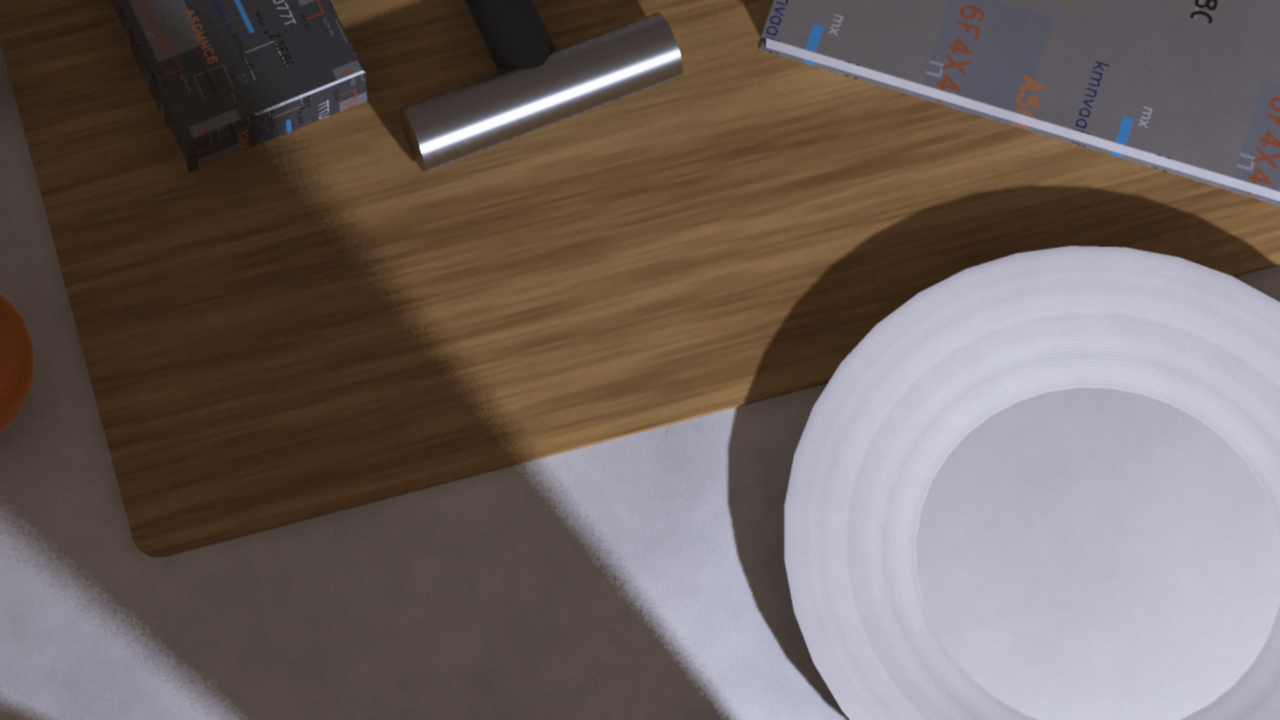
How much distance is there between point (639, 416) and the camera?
170.7 centimetres

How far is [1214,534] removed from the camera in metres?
1.693

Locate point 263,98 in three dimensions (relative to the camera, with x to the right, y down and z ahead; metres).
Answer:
(-0.147, -0.102, 1.725)

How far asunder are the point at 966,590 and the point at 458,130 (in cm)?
26.7

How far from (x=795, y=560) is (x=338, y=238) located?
0.225m

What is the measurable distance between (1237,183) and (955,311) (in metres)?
0.130

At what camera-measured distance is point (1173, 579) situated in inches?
66.36

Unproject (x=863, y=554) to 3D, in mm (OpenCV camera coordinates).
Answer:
(85, 74, 1678)

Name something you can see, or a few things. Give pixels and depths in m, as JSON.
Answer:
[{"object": "hammer", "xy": [536, 81], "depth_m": 1.732}]

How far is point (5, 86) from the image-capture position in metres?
1.756

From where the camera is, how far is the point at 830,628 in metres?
1.657

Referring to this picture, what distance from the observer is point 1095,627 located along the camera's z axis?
66.03 inches

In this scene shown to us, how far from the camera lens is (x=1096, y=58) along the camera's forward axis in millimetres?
1758

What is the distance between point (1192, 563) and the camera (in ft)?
5.539

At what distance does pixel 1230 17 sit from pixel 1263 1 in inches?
0.61
